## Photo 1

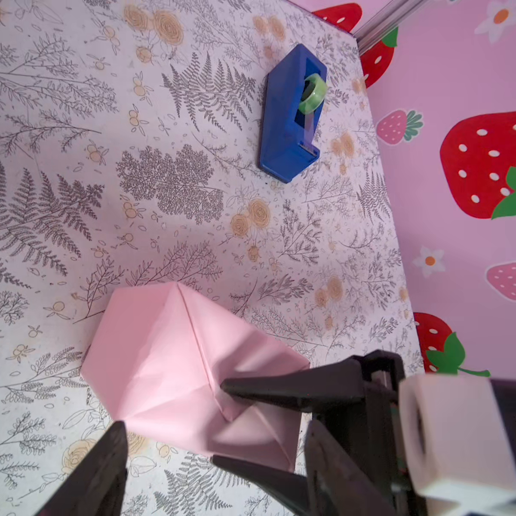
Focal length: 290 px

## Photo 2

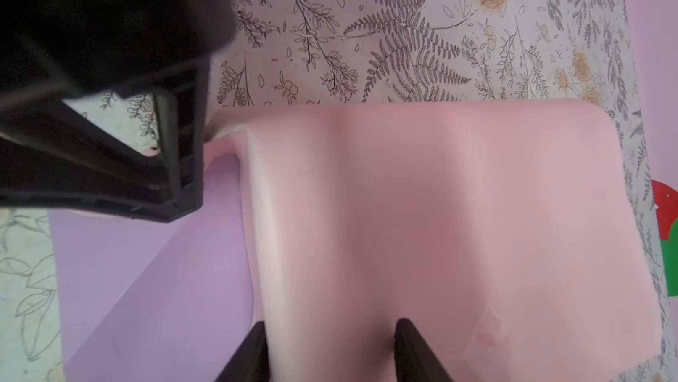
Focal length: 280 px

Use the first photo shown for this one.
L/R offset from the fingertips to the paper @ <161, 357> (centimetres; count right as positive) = -3.0
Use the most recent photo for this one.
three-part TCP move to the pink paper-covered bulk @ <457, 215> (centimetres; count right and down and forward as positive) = 5.5, -1.9, 3.9
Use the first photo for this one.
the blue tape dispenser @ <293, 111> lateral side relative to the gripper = right
